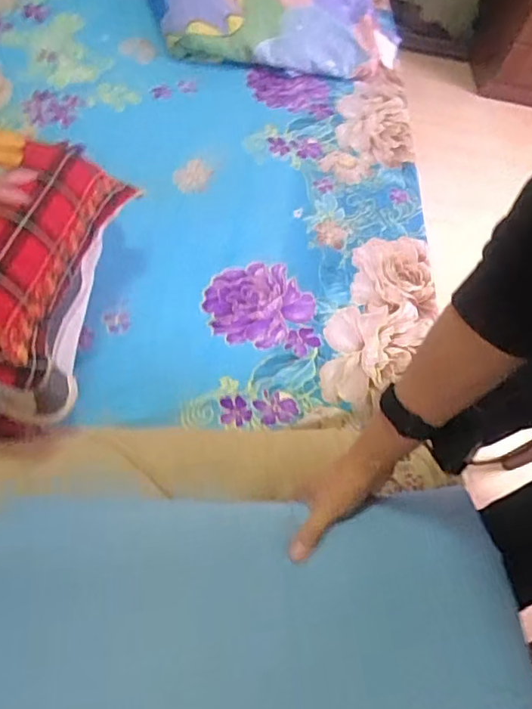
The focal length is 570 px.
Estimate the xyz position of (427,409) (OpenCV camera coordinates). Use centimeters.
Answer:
(15.0, 5.0, 53.1)

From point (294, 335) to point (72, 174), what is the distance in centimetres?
42.3

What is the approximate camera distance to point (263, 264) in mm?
1013

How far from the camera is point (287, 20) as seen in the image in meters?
1.26

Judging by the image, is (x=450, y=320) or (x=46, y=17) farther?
(x=46, y=17)

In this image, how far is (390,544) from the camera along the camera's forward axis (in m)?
0.60

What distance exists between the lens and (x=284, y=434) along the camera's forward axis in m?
0.77

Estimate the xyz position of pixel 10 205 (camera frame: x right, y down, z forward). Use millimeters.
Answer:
(-294, -172, 662)

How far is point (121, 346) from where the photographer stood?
88.7cm

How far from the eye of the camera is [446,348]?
507 mm

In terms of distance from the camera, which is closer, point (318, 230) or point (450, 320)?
point (450, 320)

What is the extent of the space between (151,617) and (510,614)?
344mm

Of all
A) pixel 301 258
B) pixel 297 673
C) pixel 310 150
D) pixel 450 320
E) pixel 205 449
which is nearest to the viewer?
pixel 450 320

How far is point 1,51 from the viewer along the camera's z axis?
1.11m

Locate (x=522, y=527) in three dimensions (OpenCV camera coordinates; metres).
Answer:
(0.334, 0.222, 0.752)

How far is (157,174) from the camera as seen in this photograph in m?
1.04

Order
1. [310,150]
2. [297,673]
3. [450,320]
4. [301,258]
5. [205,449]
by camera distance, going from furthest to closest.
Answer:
[310,150] → [301,258] → [205,449] → [297,673] → [450,320]

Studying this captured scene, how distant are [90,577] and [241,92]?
3.330ft

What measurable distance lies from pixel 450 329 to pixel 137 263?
1.980 ft

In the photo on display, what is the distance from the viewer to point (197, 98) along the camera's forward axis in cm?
118.0

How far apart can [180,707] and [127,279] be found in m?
0.60

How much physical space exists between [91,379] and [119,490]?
250mm

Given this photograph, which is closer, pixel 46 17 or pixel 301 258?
pixel 301 258
